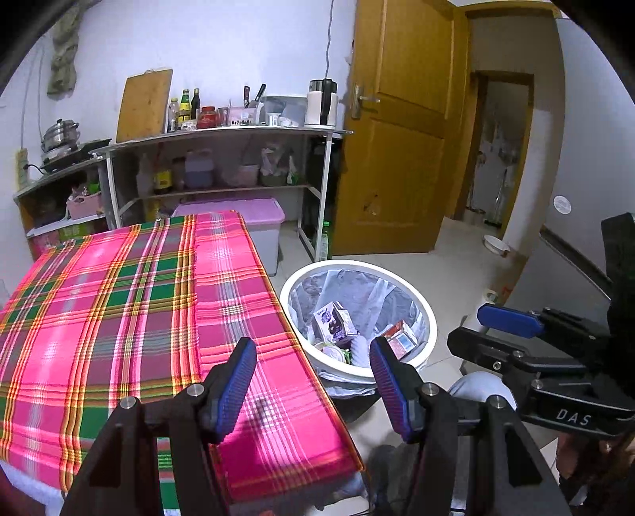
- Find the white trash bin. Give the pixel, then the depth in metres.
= (421, 309), 0.375 m
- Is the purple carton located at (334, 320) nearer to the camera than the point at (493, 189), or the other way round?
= purple carton located at (334, 320)
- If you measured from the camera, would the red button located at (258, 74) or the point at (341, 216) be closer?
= red button not found
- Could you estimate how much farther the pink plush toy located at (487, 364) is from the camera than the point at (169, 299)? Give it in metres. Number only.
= not found
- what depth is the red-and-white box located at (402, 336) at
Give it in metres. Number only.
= 0.332
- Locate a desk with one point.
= (118, 302)
